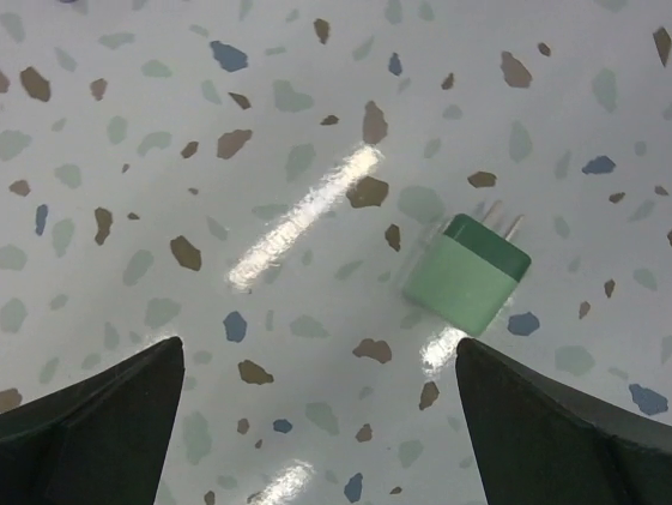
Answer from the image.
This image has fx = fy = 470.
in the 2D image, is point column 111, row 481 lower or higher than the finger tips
lower
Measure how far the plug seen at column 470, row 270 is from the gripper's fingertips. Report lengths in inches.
3.8 inches
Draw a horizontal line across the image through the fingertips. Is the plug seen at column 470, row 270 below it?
no
